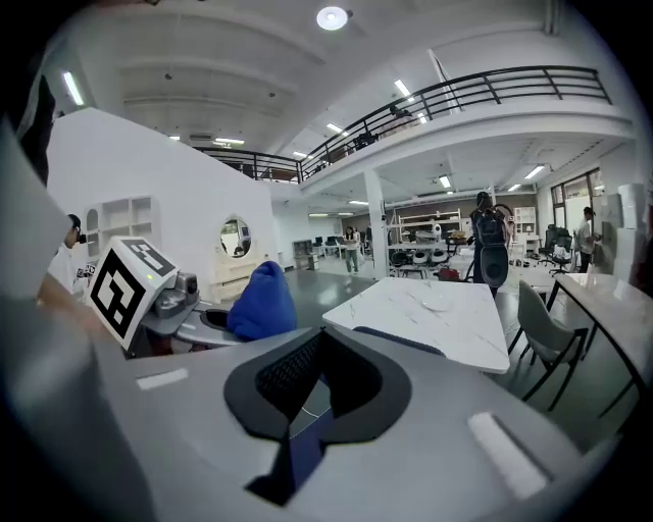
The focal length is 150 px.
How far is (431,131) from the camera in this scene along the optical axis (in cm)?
178.4

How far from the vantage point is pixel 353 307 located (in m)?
0.738

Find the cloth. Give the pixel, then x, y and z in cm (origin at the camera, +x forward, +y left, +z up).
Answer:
(259,301), at (14.1, 6.5, -4.4)

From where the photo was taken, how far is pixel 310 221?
6368 millimetres

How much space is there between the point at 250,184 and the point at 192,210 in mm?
1010

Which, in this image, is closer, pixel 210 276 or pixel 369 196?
pixel 210 276

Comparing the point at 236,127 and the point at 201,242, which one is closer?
the point at 201,242

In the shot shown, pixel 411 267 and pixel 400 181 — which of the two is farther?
pixel 400 181

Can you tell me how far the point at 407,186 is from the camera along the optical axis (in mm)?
4565

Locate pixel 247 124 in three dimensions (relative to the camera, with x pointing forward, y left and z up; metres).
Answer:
(4.444, 3.002, 5.046)

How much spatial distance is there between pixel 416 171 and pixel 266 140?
595.2 cm

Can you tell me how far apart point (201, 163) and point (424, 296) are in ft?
9.314

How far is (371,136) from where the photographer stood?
2.930 metres

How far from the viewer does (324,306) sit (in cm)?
250.0

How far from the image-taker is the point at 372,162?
2.739 meters

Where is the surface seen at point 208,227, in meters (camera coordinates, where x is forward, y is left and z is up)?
(1.735, 1.547, 0.382)

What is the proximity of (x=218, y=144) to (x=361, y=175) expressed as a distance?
608.2 centimetres

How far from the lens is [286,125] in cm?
452.7
